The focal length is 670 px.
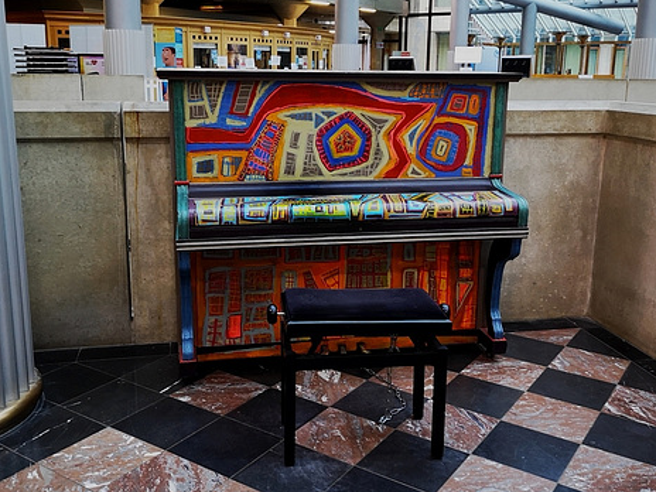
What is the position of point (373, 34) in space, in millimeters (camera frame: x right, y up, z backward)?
(1457, 6707, -21084)

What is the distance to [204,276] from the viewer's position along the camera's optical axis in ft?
10.1

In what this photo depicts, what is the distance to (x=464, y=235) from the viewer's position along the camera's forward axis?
9.40 ft

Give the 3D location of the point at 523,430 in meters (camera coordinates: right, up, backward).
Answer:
(0.74, -0.70, -2.57)

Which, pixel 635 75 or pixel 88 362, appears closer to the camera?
pixel 88 362

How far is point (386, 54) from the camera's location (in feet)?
75.7

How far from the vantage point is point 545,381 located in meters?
3.00

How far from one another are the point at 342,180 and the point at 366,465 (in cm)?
128

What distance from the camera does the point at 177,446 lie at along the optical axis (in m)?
2.44

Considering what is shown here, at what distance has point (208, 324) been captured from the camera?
123 inches

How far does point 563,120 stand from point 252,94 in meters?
1.67

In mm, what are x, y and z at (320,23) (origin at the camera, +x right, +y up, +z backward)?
(-233, 6656, -19847)

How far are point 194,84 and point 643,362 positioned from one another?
2.43 metres

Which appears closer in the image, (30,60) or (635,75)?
(30,60)

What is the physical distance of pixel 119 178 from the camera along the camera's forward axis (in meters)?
3.18

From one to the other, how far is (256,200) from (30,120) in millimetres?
1134

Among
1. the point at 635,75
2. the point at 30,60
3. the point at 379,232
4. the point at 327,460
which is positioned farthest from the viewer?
the point at 635,75

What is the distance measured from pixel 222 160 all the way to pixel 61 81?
1.61m

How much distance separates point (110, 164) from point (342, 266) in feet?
3.93

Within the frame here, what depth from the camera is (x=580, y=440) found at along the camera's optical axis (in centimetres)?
250

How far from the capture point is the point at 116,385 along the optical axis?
293cm

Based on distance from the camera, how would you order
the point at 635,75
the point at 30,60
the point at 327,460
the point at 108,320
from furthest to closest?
the point at 635,75
the point at 30,60
the point at 108,320
the point at 327,460
